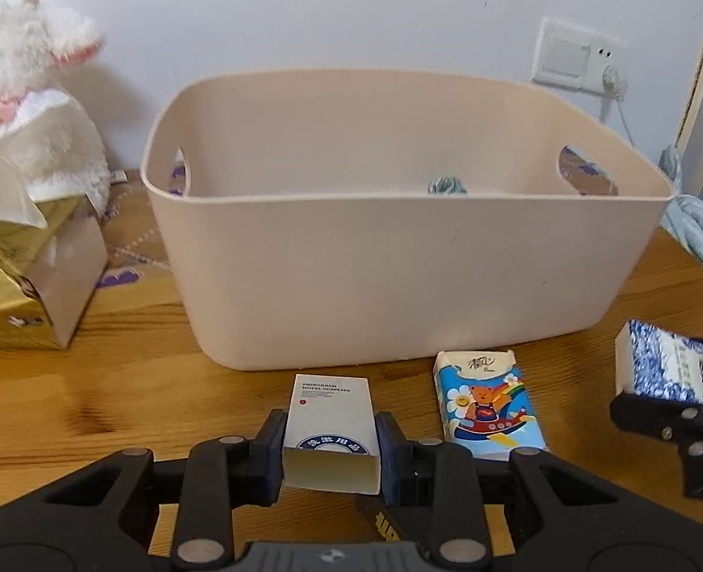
(1) Distance of the spot at [614, 255] from camera < 90 mm?
[A] No
[B] Yes
Solution: A
(2) At what distance from the camera does the spot at [193, 91] appear?
[A] 149 mm
[B] 278 mm
Solution: B
(3) Quick one: depth of the spot at [6, 381]?
[A] 361 mm
[B] 220 mm
Solution: B
(4) The spot at [254, 550] and the spot at [390, 60]: which is further from the camera?
[A] the spot at [254, 550]
[B] the spot at [390, 60]
Solution: B
